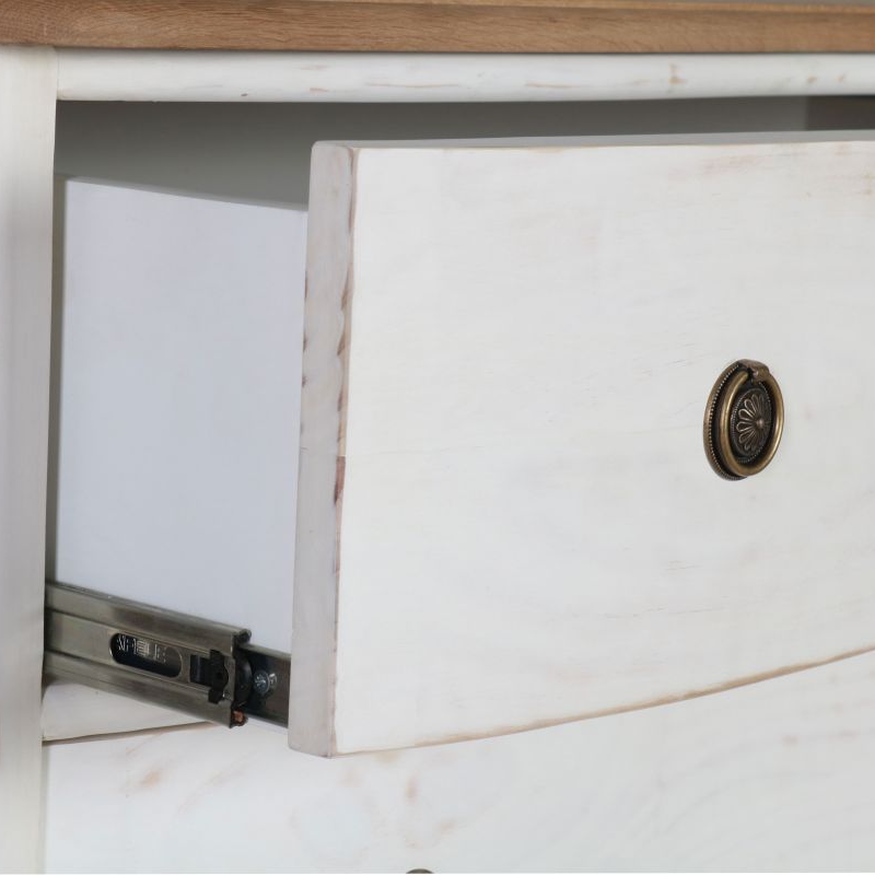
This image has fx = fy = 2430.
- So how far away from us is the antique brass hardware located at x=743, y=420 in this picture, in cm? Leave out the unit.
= 90.4
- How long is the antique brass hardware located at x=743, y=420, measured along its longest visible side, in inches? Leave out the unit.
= 1.8
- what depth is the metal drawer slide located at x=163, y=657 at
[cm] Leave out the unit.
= 93.7
